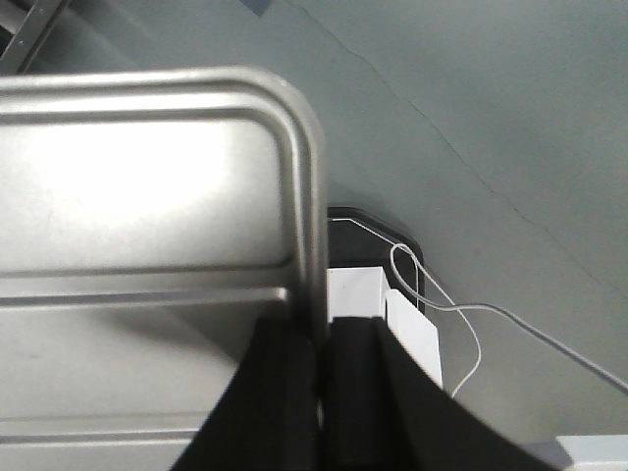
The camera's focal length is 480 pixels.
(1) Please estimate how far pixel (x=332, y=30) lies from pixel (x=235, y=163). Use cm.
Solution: 89.0 cm
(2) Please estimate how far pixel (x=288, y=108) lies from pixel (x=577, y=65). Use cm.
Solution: 99.7 cm
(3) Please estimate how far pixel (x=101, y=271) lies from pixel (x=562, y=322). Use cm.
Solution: 129.8 cm
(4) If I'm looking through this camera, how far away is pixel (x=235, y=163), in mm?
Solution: 112 mm
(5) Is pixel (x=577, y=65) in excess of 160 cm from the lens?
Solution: Nope
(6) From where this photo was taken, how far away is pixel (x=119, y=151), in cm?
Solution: 11.2 cm
